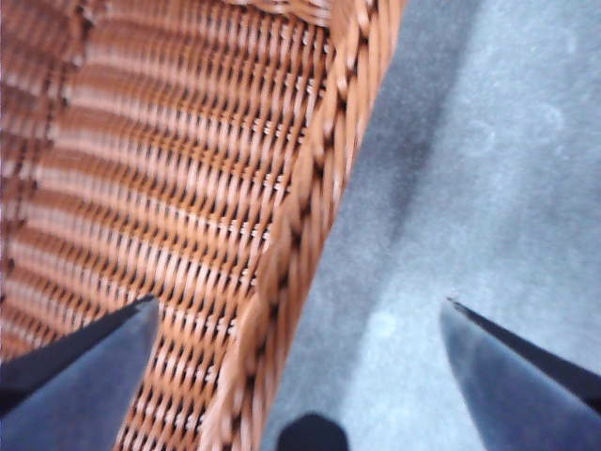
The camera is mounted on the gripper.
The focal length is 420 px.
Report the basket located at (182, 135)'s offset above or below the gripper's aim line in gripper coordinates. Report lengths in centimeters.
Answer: 4.0 centimeters up
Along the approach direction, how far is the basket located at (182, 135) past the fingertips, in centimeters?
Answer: about 7.7 centimeters
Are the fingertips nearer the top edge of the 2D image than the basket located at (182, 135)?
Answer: no
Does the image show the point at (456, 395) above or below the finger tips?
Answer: below
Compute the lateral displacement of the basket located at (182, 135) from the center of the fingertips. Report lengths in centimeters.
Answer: 5.6 centimeters to the left
